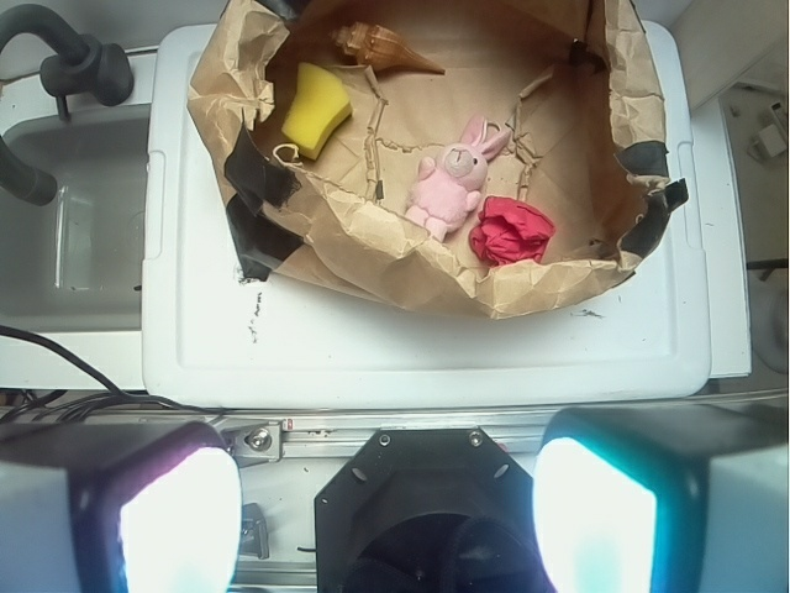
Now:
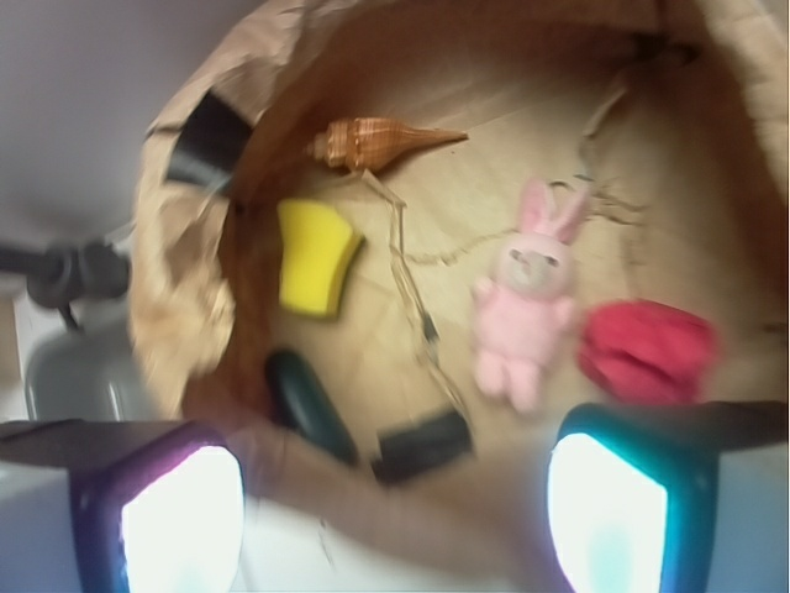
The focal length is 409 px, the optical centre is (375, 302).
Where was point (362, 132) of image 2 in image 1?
[378, 36]
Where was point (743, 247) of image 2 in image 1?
[590, 198]
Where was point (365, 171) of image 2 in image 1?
[369, 66]
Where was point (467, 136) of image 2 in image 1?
[444, 72]
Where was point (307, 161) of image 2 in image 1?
[327, 44]
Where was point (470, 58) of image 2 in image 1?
[464, 20]
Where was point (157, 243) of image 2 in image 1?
[237, 36]
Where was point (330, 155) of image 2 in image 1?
[348, 44]
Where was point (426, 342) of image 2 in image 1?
[375, 198]
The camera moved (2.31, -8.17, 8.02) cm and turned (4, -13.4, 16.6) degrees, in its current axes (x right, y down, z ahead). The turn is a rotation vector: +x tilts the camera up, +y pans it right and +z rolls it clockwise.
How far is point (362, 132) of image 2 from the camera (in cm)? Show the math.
In image 1: (378, 36)
Lens distortion: too large to triangulate
Estimated depth ≈ 20.7 cm
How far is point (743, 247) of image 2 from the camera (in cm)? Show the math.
In image 1: (590, 198)
Lens distortion: too large to triangulate
Estimated depth ≈ 17.3 cm
